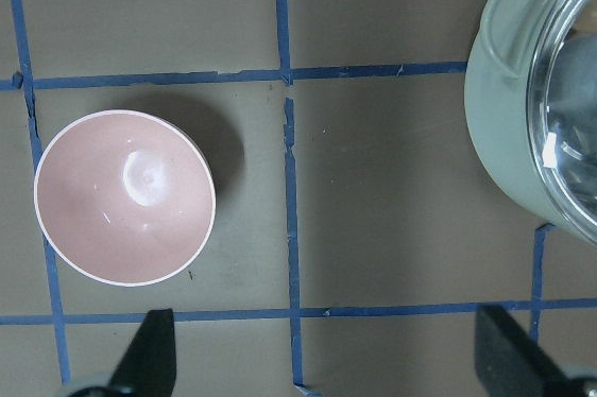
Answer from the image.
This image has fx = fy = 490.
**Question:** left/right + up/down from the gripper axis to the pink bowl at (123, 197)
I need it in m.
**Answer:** You'd move 0.164 m to the left and 0.027 m down.

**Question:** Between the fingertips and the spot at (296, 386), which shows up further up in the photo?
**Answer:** In the photo, the fingertips appear further up.

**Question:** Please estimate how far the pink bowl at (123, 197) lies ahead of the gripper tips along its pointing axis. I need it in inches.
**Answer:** Around 11.7 in to go.

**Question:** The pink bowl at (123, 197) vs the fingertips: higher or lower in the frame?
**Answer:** The pink bowl at (123, 197) is higher in the frame.

